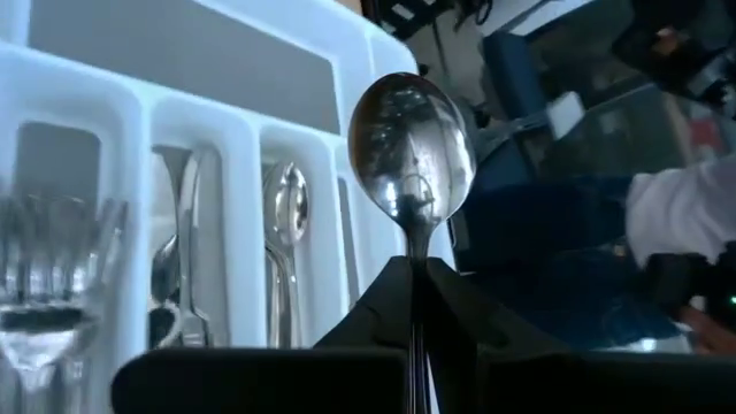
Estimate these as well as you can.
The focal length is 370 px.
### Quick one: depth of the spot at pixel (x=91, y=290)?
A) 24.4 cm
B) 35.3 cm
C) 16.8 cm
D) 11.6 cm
C) 16.8 cm

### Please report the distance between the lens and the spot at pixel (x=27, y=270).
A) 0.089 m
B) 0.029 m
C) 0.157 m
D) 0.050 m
C) 0.157 m

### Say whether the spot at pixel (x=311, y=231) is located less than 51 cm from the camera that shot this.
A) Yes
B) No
A) Yes

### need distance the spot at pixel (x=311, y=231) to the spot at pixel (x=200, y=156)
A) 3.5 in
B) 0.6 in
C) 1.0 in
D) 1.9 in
A) 3.5 in

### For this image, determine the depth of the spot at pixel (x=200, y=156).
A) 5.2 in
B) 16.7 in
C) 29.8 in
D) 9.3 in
D) 9.3 in

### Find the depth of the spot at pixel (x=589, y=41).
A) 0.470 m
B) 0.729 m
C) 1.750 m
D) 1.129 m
C) 1.750 m

